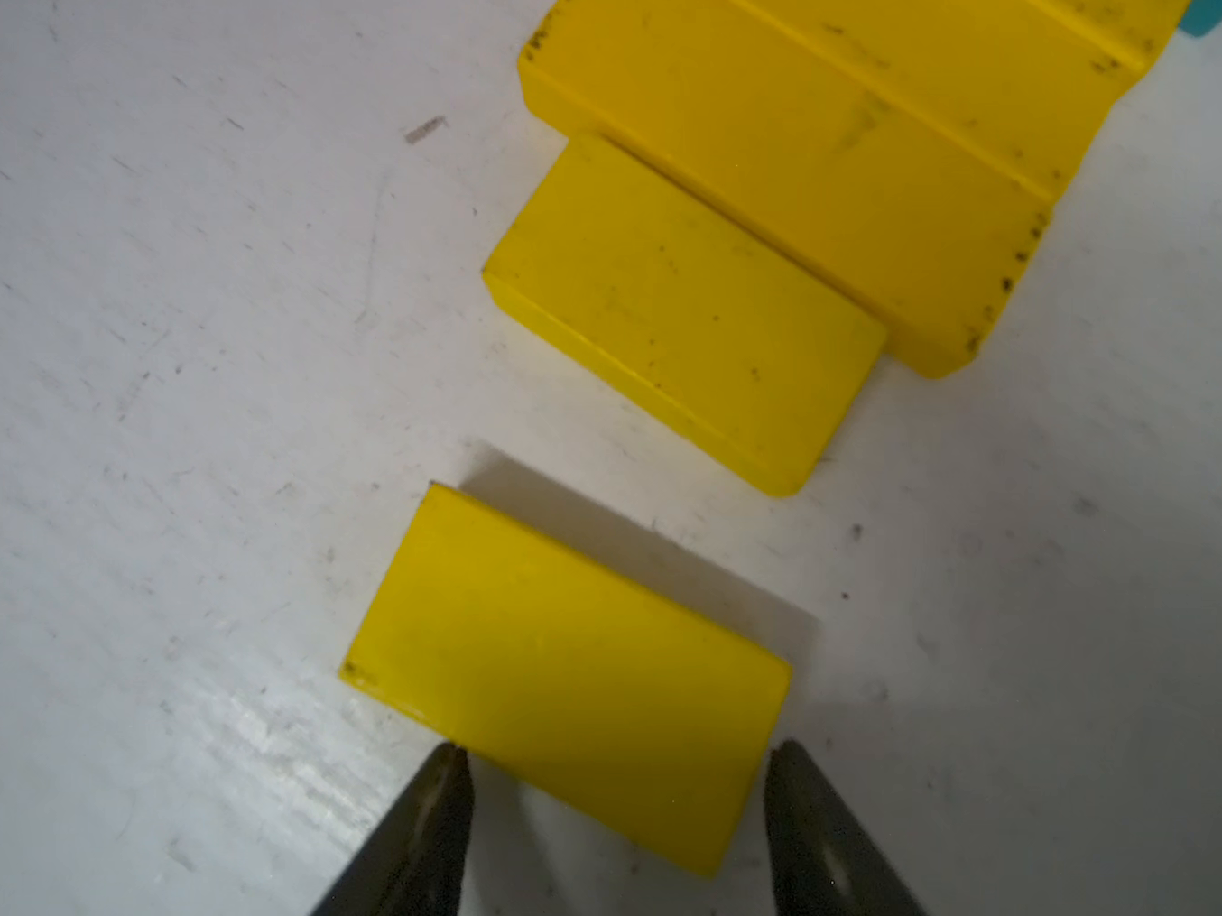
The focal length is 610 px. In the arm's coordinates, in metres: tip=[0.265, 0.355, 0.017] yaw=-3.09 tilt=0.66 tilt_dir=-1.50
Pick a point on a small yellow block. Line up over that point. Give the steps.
Small yellow block: pixel (568, 678)
Where the gripper would land: (621, 777)
Offset right in the image ≈ -0.008 m
Offset up in the image ≈ 0.014 m
Image right, in the arm's axes = (cos(yaw), sin(yaw)) = (cos(-3.09), sin(-3.09)) = (-0.999, -0.052)
Image up, in the arm's axes = (-sin(yaw), cos(yaw)) = (0.052, -0.999)
Move = offset right * image right + offset up * image up = -0.008 * (-0.999, -0.052) + 0.014 * (0.052, -0.999) = (0.009, -0.014) m
New position = tip + move = (0.265, 0.355) + (0.009, -0.014) = (0.274, 0.341) m
Length of the move = sqrt(0.009^2 + (-0.014)^2) = 0.017 m
Lined up already (within 0.02 m)? 0.017 < 0.02, so yes
